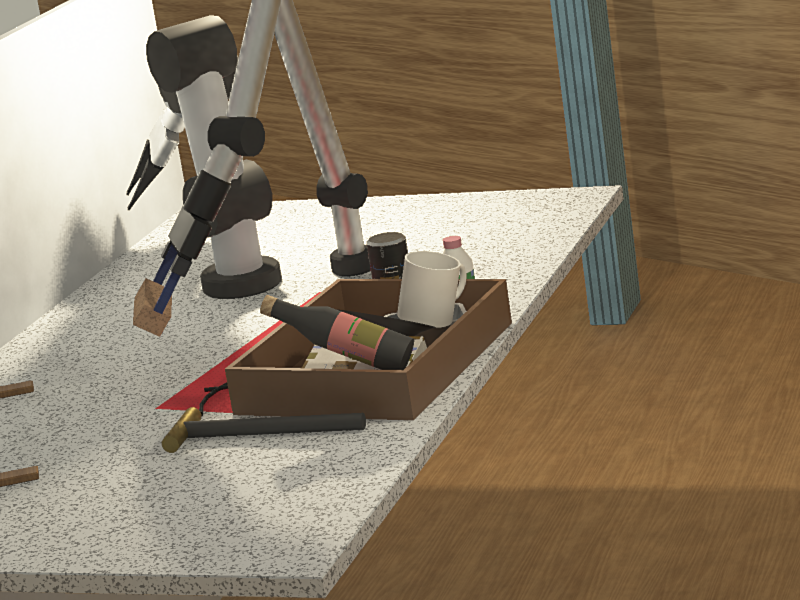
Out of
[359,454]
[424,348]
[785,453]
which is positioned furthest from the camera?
[785,453]

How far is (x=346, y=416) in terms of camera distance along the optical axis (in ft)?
10.816

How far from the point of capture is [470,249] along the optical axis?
4.055m

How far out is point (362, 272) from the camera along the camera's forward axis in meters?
4.003

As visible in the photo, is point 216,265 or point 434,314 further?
point 216,265

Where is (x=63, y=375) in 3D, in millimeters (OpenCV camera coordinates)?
(-550, 123, 3723)

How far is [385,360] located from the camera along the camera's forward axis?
334.3 cm

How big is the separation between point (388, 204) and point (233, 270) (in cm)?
51.2

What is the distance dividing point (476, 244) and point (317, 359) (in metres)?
0.691

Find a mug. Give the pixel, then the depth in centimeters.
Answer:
(430, 288), 348.1 centimeters

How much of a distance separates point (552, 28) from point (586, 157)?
734 mm

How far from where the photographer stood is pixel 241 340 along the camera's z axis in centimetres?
376.1

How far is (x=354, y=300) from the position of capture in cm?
374.4

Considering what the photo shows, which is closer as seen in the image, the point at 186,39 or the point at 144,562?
the point at 144,562

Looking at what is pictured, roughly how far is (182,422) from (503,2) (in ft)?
11.147

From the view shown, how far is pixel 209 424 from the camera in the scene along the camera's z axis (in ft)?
10.987

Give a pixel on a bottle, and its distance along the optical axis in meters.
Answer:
[344,333], 3.353 meters

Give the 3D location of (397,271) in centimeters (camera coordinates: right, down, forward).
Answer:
(-0.4, -4.7, 376.1)

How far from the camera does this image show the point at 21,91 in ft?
13.114
